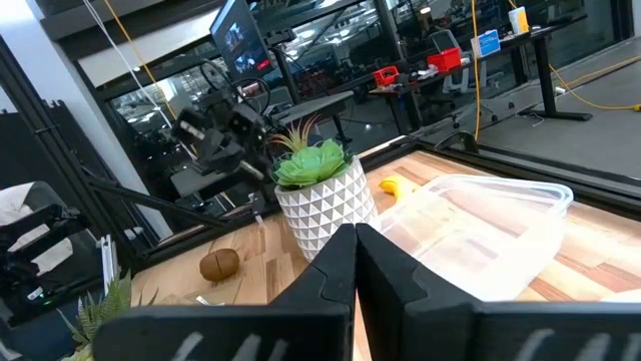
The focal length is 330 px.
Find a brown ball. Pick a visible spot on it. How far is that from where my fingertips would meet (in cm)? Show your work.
Where the fingertips would meet: at (358, 236), depth ≈ 10.9 cm
Brown ball: at (218, 264), depth ≈ 53.0 cm
Forward = object depth - fingertip depth = 53.0 - 10.9 = 42.1 cm
Right of the fingertips ≈ -18.7 cm
Down from the fingertips ≈ 11.8 cm
Distance = √(forward² + right² + down²) = √(42.1² + (-18.7)² + 11.8²) = 47.6 cm
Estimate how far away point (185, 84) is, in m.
3.332
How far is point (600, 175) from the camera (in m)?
1.905
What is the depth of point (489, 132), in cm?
320.5
